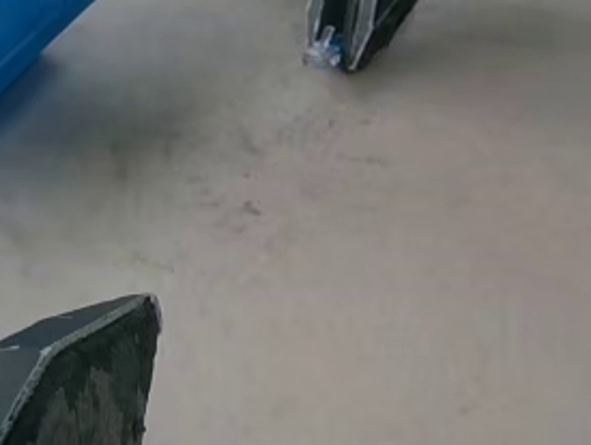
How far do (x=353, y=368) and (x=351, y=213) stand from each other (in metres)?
0.06

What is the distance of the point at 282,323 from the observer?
0.23m

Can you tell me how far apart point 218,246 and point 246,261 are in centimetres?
1.1

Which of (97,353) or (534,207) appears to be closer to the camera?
(97,353)

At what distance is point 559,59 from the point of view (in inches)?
12.84

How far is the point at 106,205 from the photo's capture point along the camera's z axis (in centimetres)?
27.6

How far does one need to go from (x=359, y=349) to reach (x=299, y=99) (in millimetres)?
119

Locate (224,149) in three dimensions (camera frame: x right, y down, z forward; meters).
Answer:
(-0.023, -0.025, 0.294)

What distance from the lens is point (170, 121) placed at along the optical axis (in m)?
0.31

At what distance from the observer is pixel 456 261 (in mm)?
249

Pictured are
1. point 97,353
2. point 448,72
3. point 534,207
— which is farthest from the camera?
point 448,72

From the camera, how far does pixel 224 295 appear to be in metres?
0.24

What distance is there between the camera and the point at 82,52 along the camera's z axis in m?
0.35

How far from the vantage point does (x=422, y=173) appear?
0.922ft

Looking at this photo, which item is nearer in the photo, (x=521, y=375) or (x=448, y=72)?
(x=521, y=375)

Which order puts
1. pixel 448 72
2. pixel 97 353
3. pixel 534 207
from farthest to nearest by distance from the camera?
pixel 448 72
pixel 534 207
pixel 97 353

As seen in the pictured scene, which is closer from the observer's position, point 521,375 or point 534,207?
point 521,375

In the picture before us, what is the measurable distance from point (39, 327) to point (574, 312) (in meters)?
0.18

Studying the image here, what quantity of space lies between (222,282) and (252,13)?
151 millimetres

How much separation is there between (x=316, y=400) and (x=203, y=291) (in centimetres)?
5.1

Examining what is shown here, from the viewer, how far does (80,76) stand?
1.096ft

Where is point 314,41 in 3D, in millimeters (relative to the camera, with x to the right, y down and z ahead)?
(8, -68, 326)

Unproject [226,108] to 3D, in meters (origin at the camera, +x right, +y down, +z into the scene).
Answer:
(-0.024, -0.041, 0.312)
